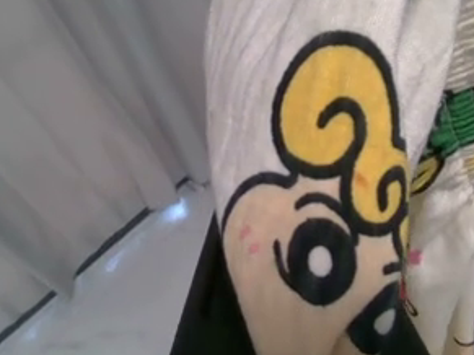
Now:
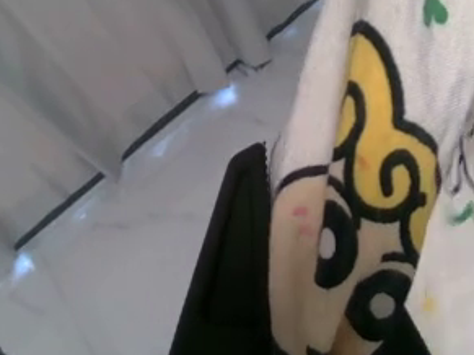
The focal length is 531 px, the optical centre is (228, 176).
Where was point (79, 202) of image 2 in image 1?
[29, 322]
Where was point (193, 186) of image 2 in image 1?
[145, 302]
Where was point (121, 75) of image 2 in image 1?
[74, 195]
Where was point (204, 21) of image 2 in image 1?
[154, 144]
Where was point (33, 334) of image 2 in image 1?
out of view
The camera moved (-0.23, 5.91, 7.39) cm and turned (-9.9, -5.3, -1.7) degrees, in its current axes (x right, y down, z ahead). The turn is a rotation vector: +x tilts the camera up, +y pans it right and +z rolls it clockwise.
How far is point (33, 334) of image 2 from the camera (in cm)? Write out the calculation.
Match in image 1: out of view, so can't triangulate
Depth ≈ 134.8 cm
